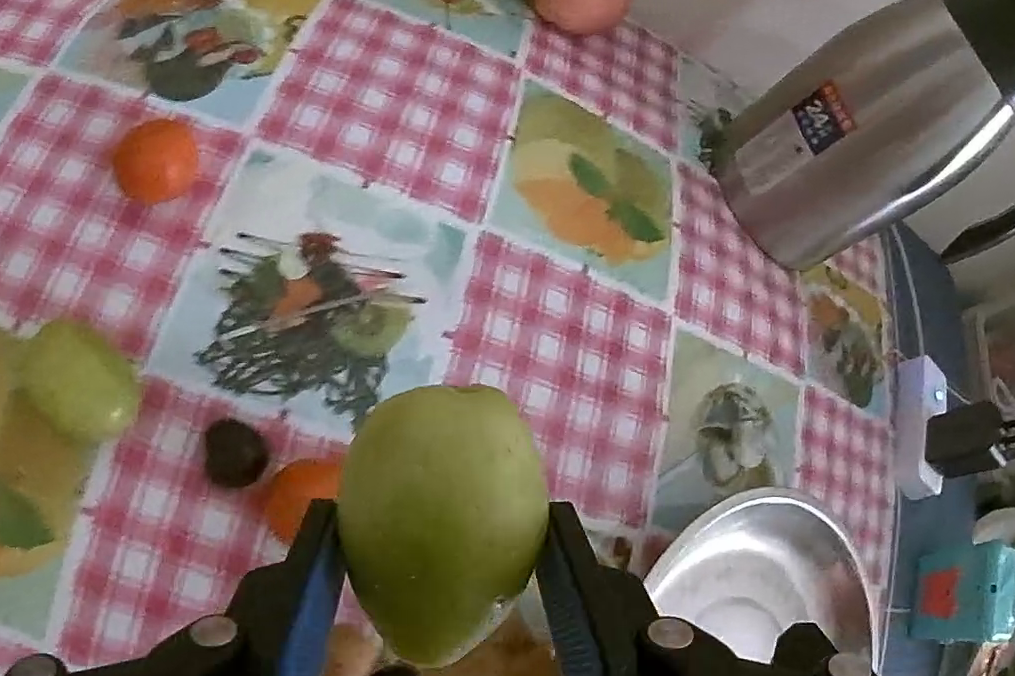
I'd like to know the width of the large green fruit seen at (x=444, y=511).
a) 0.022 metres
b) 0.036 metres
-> b
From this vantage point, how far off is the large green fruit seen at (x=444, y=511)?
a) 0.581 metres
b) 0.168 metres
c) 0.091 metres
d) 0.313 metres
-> c
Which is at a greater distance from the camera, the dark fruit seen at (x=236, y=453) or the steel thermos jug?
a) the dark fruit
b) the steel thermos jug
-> b
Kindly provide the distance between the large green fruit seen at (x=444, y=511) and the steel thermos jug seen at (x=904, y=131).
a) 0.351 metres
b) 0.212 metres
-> a
